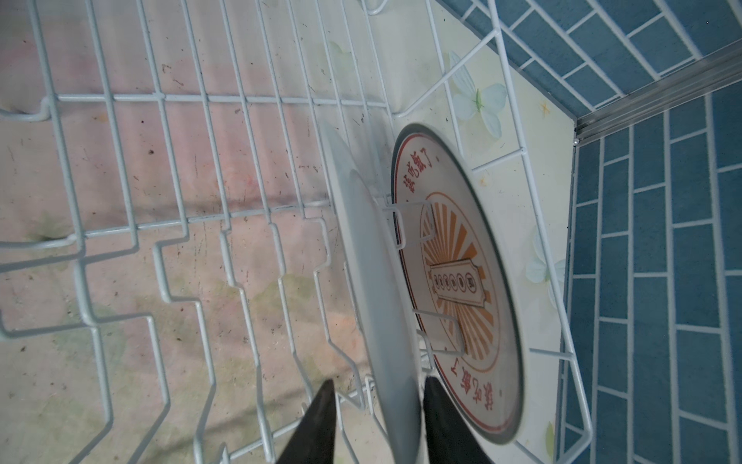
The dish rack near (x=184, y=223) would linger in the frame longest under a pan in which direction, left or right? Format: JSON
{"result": "left"}
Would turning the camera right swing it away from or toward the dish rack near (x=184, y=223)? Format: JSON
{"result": "away from"}
